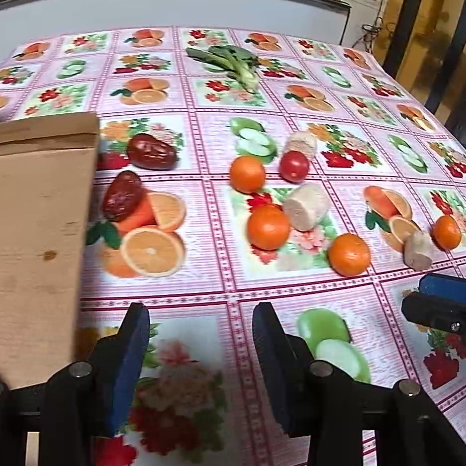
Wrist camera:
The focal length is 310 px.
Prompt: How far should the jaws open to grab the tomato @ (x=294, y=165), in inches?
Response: 1.1 in

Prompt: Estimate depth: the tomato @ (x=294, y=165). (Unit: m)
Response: 0.270 m

